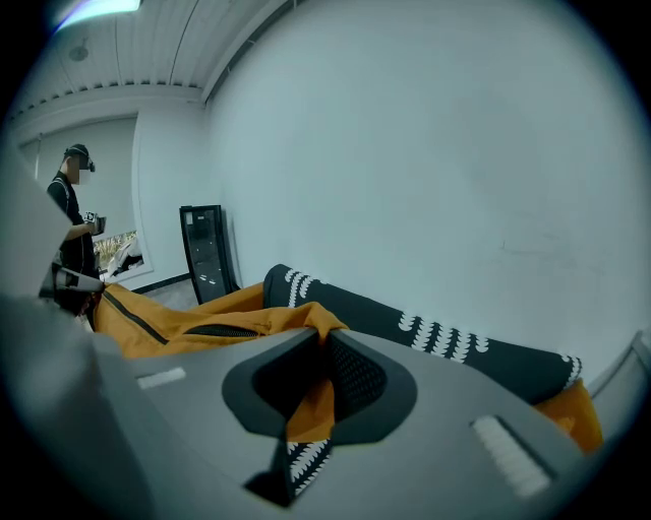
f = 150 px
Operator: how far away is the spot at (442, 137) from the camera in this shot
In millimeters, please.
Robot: 310
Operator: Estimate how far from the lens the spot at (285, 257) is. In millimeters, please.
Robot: 896
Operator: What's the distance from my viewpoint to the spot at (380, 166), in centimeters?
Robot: 45.1
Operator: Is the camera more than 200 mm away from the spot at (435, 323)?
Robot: Yes.
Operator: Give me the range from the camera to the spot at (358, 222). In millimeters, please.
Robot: 556
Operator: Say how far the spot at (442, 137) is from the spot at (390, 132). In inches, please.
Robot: 6.5
